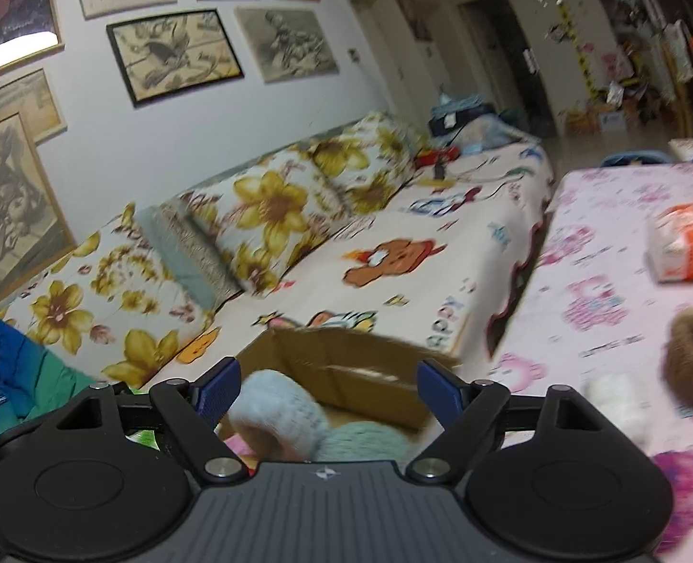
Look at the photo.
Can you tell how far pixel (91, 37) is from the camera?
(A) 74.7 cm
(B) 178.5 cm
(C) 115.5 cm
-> (A) 74.7 cm
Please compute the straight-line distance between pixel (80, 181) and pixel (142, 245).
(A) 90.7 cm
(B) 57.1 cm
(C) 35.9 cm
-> (C) 35.9 cm
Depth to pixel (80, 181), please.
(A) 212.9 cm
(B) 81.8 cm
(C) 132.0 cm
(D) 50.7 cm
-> (B) 81.8 cm
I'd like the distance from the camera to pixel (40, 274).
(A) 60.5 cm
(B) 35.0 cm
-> (A) 60.5 cm
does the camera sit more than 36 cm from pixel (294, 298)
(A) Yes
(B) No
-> (A) Yes
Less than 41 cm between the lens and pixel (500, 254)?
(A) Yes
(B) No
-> (B) No
